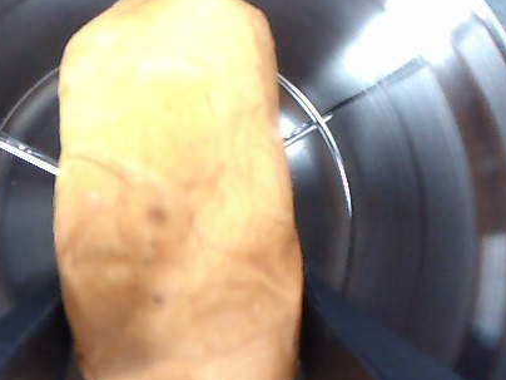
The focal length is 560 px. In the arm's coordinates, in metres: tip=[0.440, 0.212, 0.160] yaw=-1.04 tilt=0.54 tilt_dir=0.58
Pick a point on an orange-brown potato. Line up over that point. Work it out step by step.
Orange-brown potato: pixel (173, 195)
Going straight down, the gripper lands at: (185, 290)
Error right in the picture ≈ -0.002 m
Error up in the picture ≈ 0.018 m
Picture right, in the arm's axes = (cos(yaw), sin(yaw)) = (cos(-1.04), sin(-1.04)) = (0.506, -0.862)
Picture up, in the arm's axes = (-sin(yaw), cos(yaw)) = (0.862, 0.506)
Move = error right × picture right + error up × picture up = -0.002 × (0.506, -0.862) + 0.018 × (0.862, 0.506) = (0.015, 0.011) m
Goal = tip + move = (0.440, 0.212) + (0.015, 0.011) = (0.455, 0.223) m
Distance to move = √(0.015² + 0.011²) = 0.019 m
Lined up already (within 0.02 m)? 0.019 < 0.02, so yes
